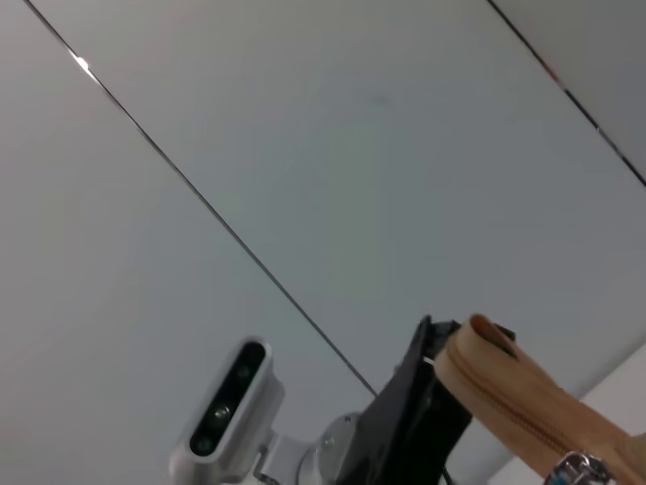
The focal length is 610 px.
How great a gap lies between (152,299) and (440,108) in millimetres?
392

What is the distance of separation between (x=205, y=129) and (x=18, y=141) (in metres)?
0.206

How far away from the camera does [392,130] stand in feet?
2.267

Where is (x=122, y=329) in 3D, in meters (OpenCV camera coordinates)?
(-0.237, 0.099, 0.704)

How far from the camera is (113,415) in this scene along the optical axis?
0.712m

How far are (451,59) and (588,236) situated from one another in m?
0.255

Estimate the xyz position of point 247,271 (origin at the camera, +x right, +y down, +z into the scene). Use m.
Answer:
(-0.094, 0.032, 0.700)

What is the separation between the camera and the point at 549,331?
2.334ft

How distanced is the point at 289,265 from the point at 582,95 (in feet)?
1.250

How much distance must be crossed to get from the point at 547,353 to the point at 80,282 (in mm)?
542

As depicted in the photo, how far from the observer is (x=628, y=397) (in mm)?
639

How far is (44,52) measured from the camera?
2.226 feet

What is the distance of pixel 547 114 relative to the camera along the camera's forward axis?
69.2 cm

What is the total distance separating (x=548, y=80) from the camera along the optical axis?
690 millimetres

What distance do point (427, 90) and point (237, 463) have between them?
0.476m

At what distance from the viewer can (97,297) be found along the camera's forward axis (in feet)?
2.298

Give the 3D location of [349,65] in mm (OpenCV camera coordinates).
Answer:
(23, -199, 685)

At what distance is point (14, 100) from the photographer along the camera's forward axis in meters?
0.682
